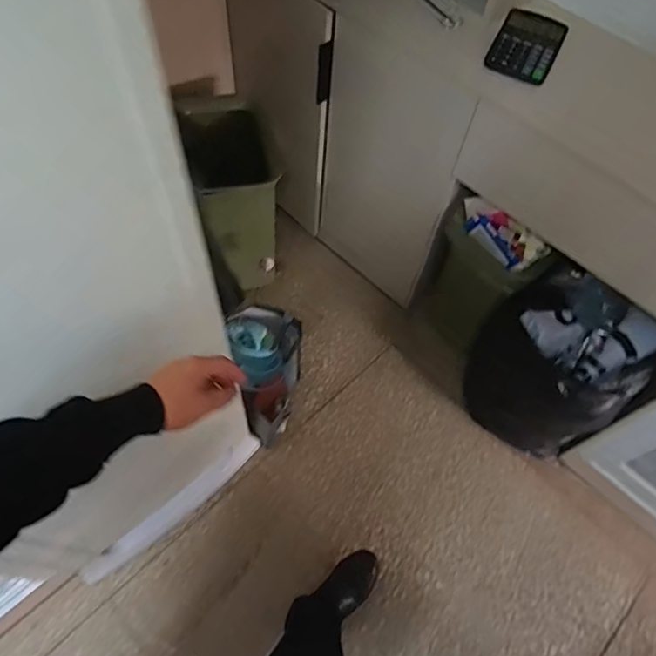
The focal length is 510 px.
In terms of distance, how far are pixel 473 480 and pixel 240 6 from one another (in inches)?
58.87

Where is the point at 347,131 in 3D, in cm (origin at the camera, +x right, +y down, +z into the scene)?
(5.9, -60.2, 157.5)

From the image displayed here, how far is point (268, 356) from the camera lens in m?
1.356

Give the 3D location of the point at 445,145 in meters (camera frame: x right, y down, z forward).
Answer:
(0.343, -0.534, 1.494)

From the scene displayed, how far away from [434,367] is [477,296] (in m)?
0.258

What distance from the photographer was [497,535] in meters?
1.362

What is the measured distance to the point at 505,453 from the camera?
4.855 feet

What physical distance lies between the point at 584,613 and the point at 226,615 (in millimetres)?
892

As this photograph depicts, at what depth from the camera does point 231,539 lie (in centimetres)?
130.3

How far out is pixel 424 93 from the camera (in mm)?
1450

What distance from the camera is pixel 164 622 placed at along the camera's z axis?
120.8 cm

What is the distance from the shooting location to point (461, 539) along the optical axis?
1.350 m

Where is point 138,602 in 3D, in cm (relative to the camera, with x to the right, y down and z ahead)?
(-44.9, 65.2, 121.8)

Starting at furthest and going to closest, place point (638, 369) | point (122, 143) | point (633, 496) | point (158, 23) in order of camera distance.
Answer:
1. point (633, 496)
2. point (158, 23)
3. point (638, 369)
4. point (122, 143)

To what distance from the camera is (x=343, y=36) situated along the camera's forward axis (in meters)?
1.394

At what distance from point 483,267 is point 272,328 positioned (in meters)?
0.567

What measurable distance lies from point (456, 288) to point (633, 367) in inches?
24.45

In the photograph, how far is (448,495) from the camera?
1.405m

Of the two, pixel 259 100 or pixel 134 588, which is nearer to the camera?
pixel 134 588

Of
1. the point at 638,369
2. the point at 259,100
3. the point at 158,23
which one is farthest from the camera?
the point at 259,100

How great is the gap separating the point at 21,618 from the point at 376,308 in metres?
1.226

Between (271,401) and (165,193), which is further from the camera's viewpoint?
(271,401)
